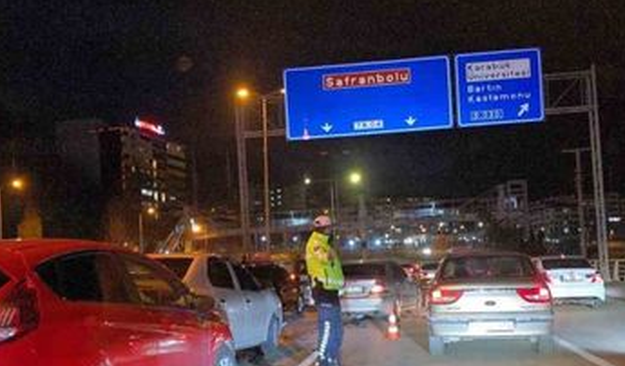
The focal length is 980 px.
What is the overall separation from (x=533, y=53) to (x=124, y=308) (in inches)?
939

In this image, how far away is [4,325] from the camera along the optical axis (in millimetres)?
5640

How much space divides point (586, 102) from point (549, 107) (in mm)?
1313

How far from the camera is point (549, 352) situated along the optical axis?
536 inches

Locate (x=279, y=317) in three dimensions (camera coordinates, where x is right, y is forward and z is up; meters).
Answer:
(-0.53, 15.63, -2.17)

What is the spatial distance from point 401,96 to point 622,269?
21901 mm

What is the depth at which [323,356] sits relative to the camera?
476 inches

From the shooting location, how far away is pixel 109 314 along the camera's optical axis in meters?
6.68

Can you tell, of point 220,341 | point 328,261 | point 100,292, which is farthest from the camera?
point 328,261

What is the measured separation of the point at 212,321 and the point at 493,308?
5204 mm

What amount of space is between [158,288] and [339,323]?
158 inches

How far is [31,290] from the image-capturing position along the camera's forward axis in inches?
233

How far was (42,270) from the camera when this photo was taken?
20.3 feet

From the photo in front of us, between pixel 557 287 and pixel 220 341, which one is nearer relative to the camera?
pixel 220 341

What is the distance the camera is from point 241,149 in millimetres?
32295

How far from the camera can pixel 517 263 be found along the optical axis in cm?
1453

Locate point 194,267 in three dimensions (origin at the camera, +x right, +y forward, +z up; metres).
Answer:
(-1.50, 12.43, -1.08)

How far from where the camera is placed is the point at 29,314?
5807 millimetres

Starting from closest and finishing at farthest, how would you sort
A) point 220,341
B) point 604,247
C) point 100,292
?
point 100,292 < point 220,341 < point 604,247

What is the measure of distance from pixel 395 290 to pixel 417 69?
9168 millimetres

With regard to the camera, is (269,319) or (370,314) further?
(370,314)

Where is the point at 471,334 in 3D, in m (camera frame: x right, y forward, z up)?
(2.15, 13.05, -2.04)

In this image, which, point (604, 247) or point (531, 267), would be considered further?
point (604, 247)
